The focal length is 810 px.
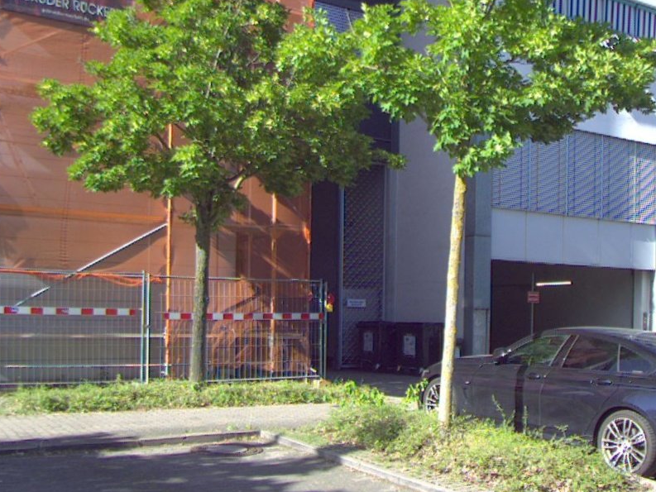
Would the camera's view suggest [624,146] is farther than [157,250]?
Yes

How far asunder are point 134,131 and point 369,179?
12.8 m

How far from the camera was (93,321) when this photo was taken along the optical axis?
15.2 metres

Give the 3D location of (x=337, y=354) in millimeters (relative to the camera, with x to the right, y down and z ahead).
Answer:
(261, 2811, 21776)

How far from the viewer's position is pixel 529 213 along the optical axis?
2103 centimetres

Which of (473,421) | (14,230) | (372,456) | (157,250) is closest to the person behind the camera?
(372,456)

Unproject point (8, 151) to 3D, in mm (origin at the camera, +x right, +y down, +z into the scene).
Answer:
(-5291, -1476, 13884)

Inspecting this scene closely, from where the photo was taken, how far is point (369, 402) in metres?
9.14

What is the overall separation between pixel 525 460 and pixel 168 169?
6.85m

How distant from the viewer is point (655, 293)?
2327 cm

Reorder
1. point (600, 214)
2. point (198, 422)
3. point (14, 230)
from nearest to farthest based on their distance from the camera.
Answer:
point (198, 422), point (14, 230), point (600, 214)

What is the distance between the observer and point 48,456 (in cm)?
758

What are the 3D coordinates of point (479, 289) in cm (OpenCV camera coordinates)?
(371, 104, 1985)

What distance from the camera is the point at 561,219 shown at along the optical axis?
21.7 meters

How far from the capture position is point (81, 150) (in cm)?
1255

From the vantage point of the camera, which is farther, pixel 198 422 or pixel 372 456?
pixel 198 422

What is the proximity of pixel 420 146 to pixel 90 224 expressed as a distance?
9.61 m

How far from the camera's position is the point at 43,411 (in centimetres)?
999

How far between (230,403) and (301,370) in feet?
15.6

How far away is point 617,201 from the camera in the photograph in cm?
2270

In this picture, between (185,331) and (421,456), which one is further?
(185,331)

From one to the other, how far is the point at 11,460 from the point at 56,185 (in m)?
8.30

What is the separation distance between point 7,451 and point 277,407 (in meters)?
4.01
